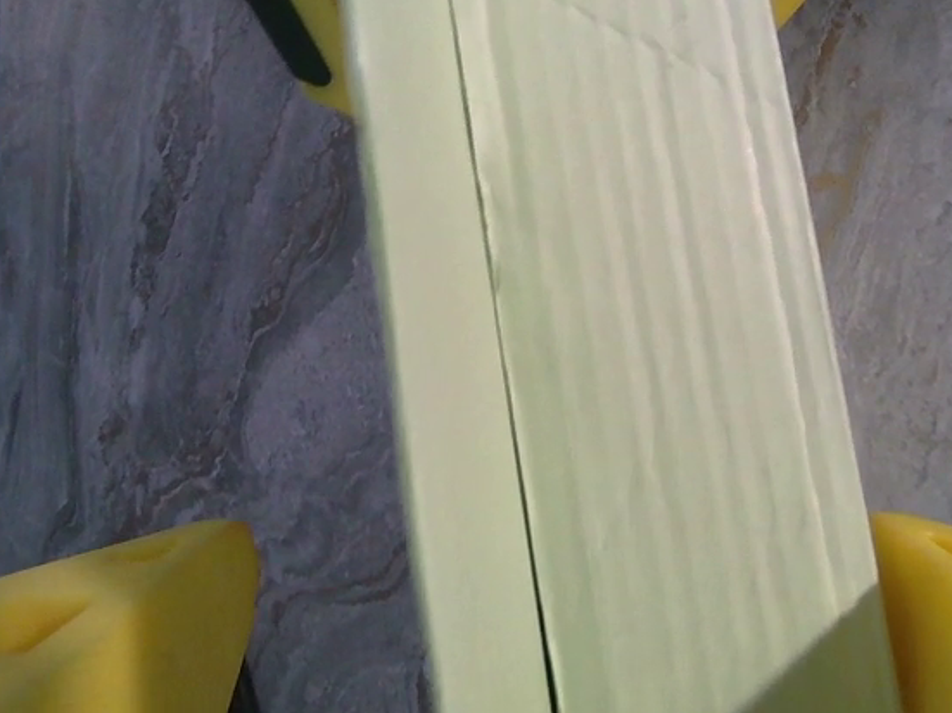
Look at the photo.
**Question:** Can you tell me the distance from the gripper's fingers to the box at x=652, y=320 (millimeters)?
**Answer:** Distance is 39 mm.

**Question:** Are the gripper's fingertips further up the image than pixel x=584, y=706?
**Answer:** Yes.

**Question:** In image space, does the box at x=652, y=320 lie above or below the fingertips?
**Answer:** In the shot, the box at x=652, y=320 is above the fingertips.

